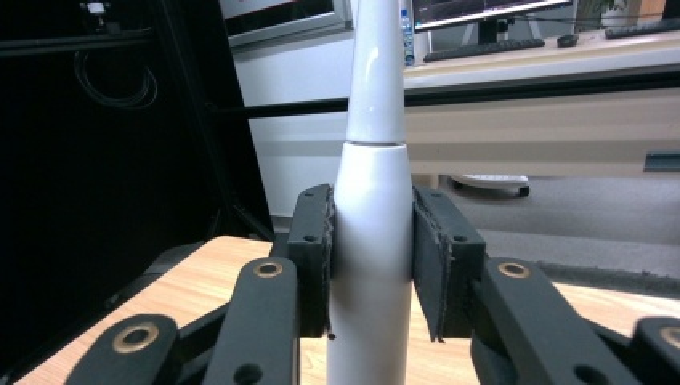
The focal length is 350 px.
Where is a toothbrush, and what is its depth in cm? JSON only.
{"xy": [372, 233], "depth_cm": 9.2}
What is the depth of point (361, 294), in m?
0.094
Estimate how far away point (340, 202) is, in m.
0.094
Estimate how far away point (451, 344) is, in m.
0.340
